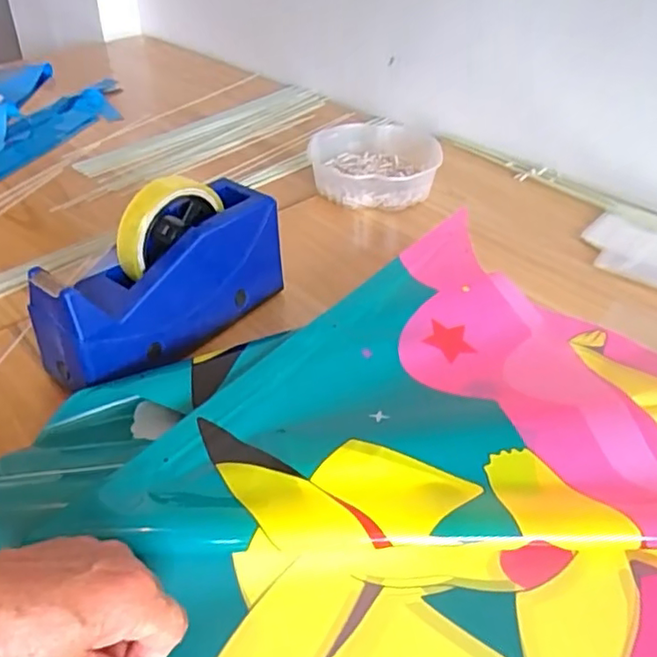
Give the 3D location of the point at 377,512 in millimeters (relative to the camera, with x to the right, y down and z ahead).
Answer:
(29, 109, 356)

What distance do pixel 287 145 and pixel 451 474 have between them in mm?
596

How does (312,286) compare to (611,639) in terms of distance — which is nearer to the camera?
(611,639)

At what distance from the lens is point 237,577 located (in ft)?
1.09

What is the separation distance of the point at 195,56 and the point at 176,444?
0.97m

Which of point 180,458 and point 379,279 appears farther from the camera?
point 379,279

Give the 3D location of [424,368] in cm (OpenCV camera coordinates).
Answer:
(7.4, 3.1, 46.3)

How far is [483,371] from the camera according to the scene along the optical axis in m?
0.47

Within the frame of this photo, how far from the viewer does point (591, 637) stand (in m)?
0.32

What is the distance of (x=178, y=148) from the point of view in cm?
81.0

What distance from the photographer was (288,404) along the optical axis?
417 mm

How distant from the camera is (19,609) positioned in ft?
0.77

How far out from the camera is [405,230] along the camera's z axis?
2.227 feet

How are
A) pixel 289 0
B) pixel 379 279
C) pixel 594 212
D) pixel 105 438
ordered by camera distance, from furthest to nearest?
pixel 289 0 > pixel 594 212 > pixel 379 279 > pixel 105 438

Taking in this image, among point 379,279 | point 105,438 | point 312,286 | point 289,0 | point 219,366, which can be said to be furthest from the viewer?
point 289,0

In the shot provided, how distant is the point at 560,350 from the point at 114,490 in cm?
36.5

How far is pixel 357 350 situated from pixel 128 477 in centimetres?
19.1

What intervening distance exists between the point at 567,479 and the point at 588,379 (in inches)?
4.40

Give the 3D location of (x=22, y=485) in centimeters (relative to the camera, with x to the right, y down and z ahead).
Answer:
(-18.2, 9.3, 35.9)

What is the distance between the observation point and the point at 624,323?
537 mm

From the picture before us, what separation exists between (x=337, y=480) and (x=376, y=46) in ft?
4.15

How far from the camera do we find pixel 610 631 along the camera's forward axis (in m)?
0.33

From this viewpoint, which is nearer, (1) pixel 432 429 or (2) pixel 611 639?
(2) pixel 611 639
